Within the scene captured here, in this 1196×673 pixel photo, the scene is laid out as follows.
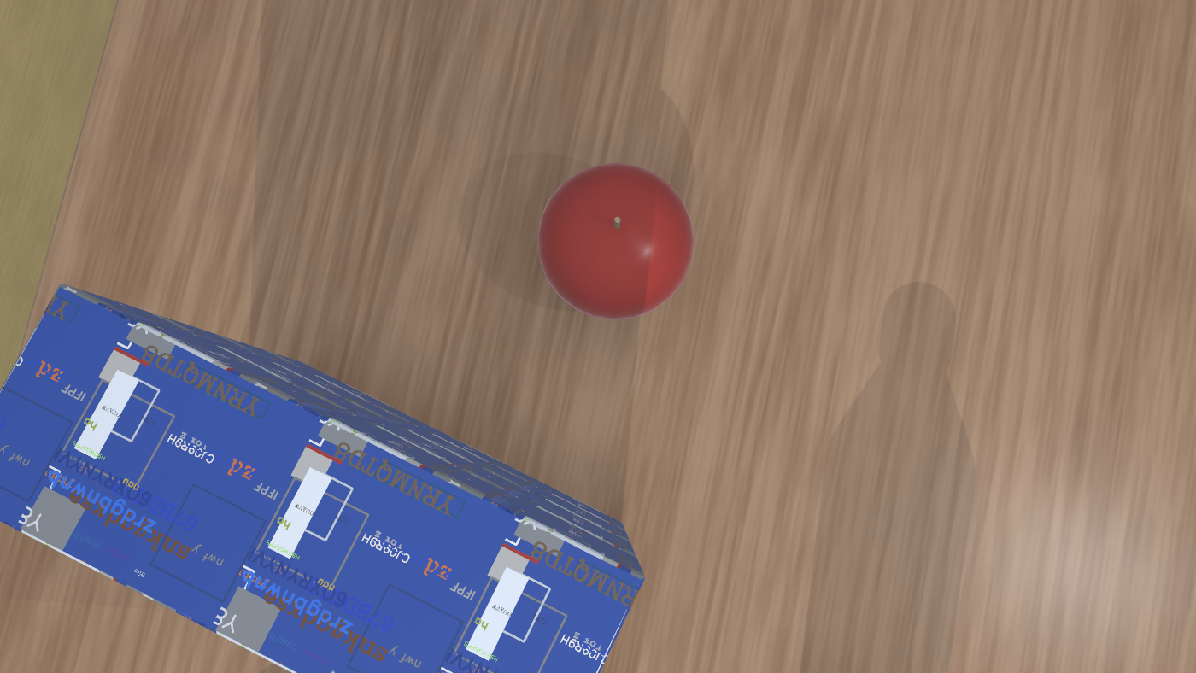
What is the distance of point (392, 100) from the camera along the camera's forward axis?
0.490 metres

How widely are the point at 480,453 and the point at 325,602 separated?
200mm

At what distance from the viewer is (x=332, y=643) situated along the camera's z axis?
247 millimetres

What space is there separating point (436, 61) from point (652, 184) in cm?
13.6

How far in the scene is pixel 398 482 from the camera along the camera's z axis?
0.252 m

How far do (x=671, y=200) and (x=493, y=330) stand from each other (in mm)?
107

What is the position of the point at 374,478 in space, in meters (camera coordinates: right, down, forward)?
(-0.055, 0.035, 0.252)

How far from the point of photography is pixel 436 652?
247mm

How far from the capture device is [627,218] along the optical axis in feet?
1.377

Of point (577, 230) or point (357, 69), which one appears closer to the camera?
point (577, 230)

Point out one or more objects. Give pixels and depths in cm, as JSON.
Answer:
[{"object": "box", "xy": [296, 506], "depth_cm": 25.1}]

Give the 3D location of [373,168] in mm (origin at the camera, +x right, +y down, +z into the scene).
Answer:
(-106, -79, 486)

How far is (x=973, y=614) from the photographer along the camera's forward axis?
0.463 m

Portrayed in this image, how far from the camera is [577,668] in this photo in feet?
0.809

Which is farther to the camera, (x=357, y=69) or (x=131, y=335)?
(x=357, y=69)

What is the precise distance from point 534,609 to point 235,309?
0.287 meters

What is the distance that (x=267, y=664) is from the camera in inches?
18.09

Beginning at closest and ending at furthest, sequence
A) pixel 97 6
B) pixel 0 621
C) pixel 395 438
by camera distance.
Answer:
pixel 395 438, pixel 0 621, pixel 97 6
